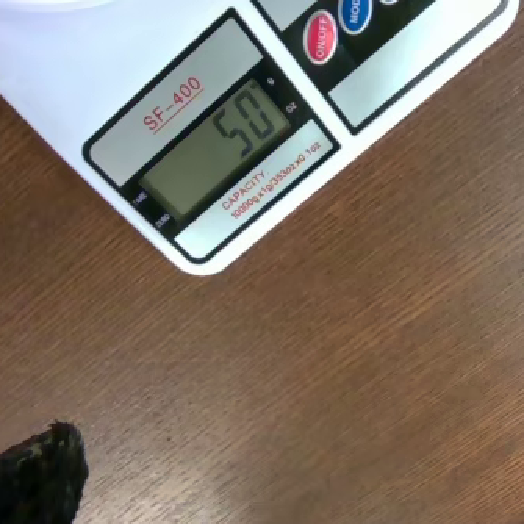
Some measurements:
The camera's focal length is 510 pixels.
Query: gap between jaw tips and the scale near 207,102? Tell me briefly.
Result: It's 12.3 cm.
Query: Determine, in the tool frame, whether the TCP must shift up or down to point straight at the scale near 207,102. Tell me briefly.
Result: It's up in the gripper's frame.
